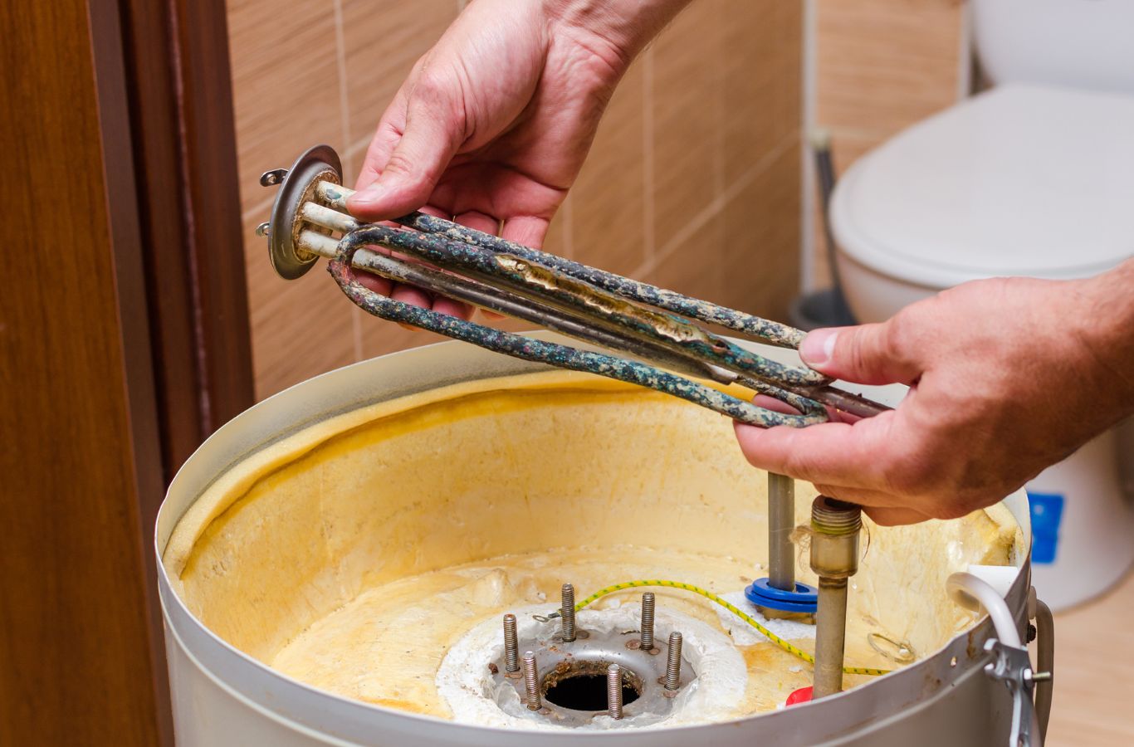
What is the true length of the brass pipe fitting seen at <831, 584>, not its size in pixels, in millimetres? Answer in JSON.
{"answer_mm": 87}
What is the depth value of the brass pipe fitting seen at <831, 584>, in millimetres? Answer in JSON.
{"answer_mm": 913}
Whats the length of the metal flange plate seen at <291, 207>
In millimetres, please. Answer in JSON.
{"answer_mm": 64}
What's the distance from my viewpoint to the metal flange plate seen at <291, 207>, in millimetres? Answer in JSON.
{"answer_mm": 952}
How far off is the corroded heating element seen at <543, 304> from whoever took this picture, in millimetres? Answer in JSON.
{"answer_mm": 923}
Tell me how long the corroded heating element seen at <543, 304> is, end to end. In millimetres, please. Answer in JSON.
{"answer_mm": 295}
